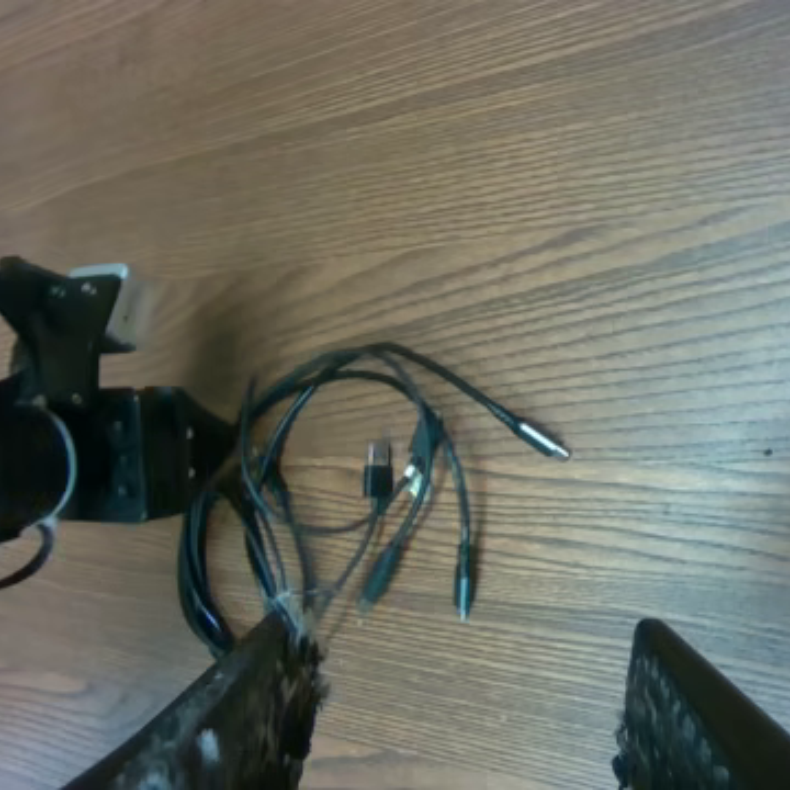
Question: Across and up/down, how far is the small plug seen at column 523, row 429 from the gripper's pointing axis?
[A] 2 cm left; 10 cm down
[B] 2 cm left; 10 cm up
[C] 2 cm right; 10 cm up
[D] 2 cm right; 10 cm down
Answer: [D] 2 cm right; 10 cm down

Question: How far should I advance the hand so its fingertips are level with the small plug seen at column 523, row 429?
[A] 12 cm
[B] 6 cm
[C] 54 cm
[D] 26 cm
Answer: [D] 26 cm

